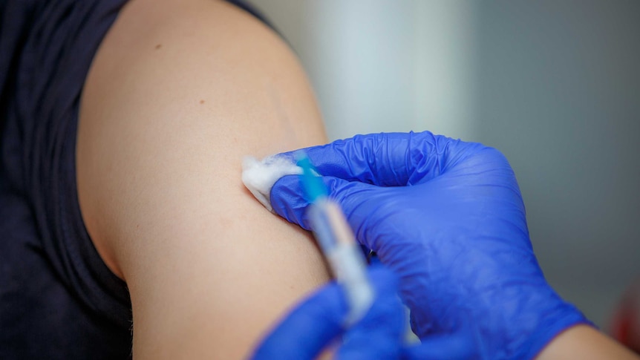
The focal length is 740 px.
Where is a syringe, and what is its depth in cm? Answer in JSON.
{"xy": [336, 243], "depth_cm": 25.6}
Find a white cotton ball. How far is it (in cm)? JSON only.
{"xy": [266, 175], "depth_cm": 34.1}
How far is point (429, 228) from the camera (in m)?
0.32
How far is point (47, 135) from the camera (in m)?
0.39
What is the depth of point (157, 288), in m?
0.32
